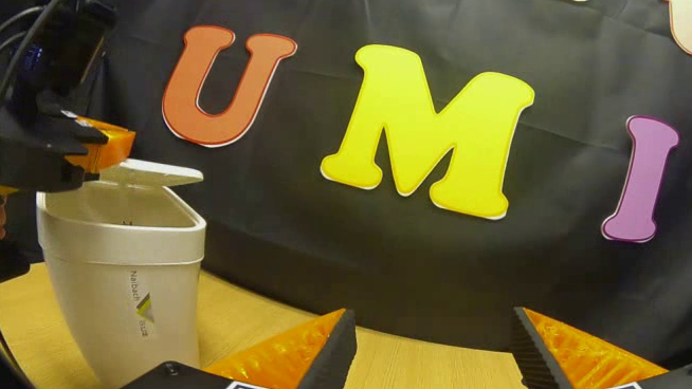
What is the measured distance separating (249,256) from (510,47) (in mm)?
753

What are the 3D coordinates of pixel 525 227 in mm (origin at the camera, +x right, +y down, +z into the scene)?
(342, 80, 587)

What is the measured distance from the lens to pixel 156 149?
2.468ft

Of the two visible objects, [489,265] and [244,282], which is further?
[244,282]

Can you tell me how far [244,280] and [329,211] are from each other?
282mm

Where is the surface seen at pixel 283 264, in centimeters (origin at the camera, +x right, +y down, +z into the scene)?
(-14.0, 17.0, 70.9)

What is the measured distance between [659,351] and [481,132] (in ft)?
2.821

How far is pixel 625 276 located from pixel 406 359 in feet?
1.728

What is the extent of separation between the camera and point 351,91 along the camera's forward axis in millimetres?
652

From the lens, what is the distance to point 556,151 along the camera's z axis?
1.850 ft

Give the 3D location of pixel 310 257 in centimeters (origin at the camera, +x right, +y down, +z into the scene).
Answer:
(-7.7, 14.6, 69.0)

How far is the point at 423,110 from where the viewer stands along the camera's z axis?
61.8 cm

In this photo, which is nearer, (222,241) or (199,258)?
(199,258)

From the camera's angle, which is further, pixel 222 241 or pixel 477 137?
pixel 222 241

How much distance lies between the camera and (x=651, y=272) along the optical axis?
0.526 meters

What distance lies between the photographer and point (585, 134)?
0.547 meters

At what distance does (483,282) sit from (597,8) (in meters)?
0.783

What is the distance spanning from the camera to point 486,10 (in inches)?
22.98

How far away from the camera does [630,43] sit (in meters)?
0.505

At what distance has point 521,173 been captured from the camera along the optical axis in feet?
1.914

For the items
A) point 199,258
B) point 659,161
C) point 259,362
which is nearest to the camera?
point 259,362

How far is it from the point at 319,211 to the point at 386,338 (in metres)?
0.341

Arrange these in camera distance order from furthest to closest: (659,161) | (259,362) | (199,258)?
(659,161), (199,258), (259,362)
